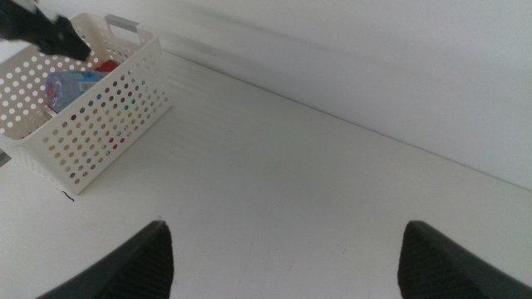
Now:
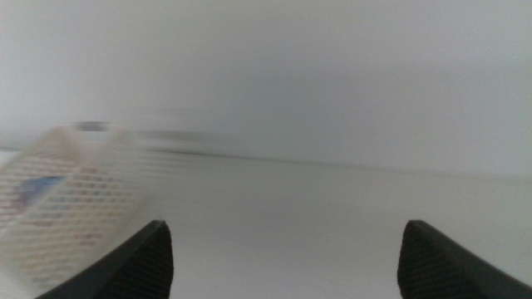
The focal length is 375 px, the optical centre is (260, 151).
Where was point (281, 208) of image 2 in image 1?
[297, 151]
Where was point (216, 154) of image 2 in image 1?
[240, 76]
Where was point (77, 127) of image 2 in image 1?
[105, 19]
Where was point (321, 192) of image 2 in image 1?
[338, 144]
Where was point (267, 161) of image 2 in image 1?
[290, 97]
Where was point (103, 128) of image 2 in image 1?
[133, 29]
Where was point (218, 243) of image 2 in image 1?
[233, 172]
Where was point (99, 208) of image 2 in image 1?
[123, 113]
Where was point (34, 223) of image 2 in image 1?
[65, 124]
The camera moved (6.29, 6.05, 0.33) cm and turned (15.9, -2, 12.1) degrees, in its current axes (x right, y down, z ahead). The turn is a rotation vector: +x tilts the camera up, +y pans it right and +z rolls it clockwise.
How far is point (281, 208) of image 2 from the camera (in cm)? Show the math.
Match in image 1: (297, 151)
Lens distortion: small
With the camera's turn undone = (297, 151) rotated by (-15.9, 2, -12.1) degrees = (322, 248)
Shift in x = 322 − 281 = 41 px
Pixels from centre = 322 − 260 = 62 px
Depth = (focal length × move right − pixels from centre × move ahead) / shift = (375 × 6.29 − 62 × 0.33) / 41 = (2358.75 − 20.46) / 41 = 2338.29 / 41 = 57.0 cm
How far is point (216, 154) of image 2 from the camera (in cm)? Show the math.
Match in image 1: (240, 76)
Lens distortion: small
With the camera's turn undone = (240, 76) rotated by (-15.9, 2, -12.1) degrees = (249, 185)
Shift in x = 249 − 216 = 33 px
Pixels from centre = 249 − 260 = -11 px
Depth = (focal length × move right − pixels from centre × move ahead) / shift = (375 × 6.29 − (-11) × 0.33) / 33 = (2358.75 − (-3.63)) / 33 = 2362.38 / 33 = 71.6 cm
